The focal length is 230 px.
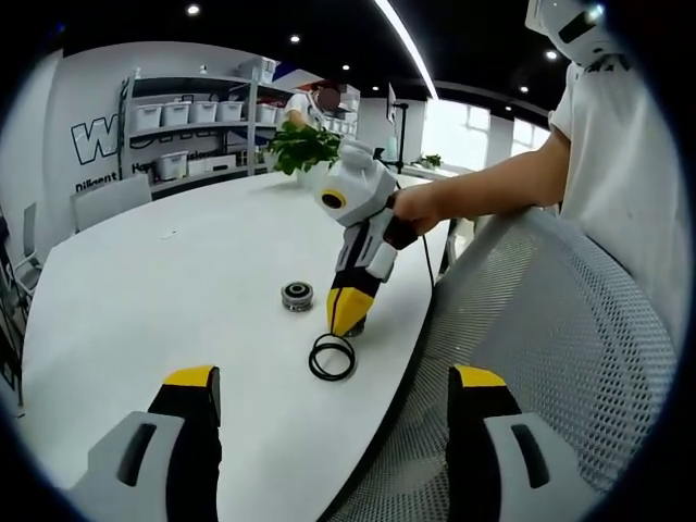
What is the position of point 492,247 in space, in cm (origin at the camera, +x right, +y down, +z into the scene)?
(20.8, -2.5, 27.4)

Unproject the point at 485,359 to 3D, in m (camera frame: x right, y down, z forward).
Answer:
(0.124, 0.083, 0.162)

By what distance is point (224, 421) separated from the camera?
0.471 feet

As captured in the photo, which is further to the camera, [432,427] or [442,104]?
[442,104]

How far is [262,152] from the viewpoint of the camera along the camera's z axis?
7.914 feet

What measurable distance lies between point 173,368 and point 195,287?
0.504 feet

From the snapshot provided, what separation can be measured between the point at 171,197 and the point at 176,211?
35.1 cm

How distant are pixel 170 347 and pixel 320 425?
190 millimetres

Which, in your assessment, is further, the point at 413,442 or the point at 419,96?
the point at 419,96

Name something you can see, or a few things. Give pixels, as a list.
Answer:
- rings [331,376]

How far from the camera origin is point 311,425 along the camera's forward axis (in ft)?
0.510

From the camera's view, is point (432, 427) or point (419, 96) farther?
point (419, 96)

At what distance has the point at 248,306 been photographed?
28.1cm

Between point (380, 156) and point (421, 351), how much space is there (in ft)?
7.523

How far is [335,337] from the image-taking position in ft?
0.815

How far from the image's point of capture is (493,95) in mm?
3072

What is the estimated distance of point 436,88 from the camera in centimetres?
378.8

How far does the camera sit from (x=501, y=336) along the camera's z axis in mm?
164
